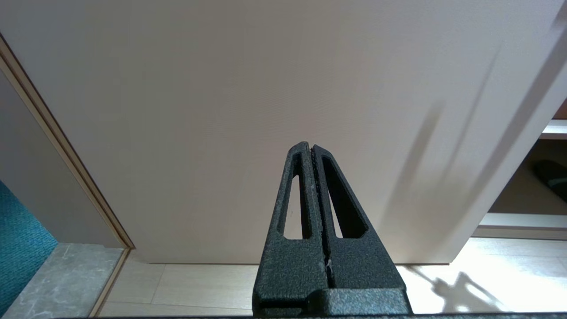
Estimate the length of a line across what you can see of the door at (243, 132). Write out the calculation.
Real span ≈ 94.6 cm
Endpoints: (64, 132), (541, 132)
Span in pixels = 541 − 64 = 477 px
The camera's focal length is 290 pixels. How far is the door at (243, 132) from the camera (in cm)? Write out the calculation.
Distance from the camera = focal length × real span / span in pixels = 290 × 94.6 / 477 = 57.5 cm
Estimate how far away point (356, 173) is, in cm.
63.5
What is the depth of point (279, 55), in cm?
47.2
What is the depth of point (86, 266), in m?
0.928
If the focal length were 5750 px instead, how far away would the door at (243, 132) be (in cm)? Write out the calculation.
Distance from the camera = focal length × real span / span in pixels = 5750 × 94.6 / 477 = 1140.4 cm
